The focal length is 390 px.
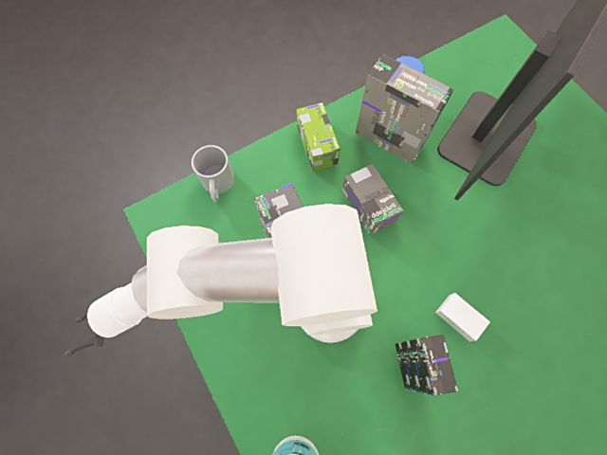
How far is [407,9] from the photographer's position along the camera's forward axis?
74.96 inches

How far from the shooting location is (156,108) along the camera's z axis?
1.718m

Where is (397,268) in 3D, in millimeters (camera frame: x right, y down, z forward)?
(200, 88, 821)

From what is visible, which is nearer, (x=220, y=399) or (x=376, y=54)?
(x=220, y=399)

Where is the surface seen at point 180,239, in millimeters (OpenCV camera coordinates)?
(-177, 17, 556)

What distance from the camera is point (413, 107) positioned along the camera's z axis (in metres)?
0.744

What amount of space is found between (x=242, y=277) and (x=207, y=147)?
0.444 metres

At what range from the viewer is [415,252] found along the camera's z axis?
0.833m

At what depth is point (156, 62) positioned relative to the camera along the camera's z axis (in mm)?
1804

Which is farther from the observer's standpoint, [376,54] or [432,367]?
[376,54]

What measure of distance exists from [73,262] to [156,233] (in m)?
1.142

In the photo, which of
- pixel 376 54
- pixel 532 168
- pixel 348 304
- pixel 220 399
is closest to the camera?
pixel 348 304

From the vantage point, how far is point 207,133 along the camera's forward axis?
1674 mm

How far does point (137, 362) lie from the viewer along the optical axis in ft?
4.471

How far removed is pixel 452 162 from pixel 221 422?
3.588 ft

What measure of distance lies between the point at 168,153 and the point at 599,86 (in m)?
1.942

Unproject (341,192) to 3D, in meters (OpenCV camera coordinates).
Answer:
(0.087, -0.079, 0.880)

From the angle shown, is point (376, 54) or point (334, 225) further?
point (376, 54)

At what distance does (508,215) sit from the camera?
0.860 metres

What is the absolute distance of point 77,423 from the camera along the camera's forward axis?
1.299 metres

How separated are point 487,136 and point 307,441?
76.8 centimetres

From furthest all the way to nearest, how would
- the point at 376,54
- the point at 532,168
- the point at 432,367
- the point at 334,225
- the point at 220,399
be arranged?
the point at 376,54 → the point at 532,168 → the point at 220,399 → the point at 432,367 → the point at 334,225

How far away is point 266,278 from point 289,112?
137.9 centimetres
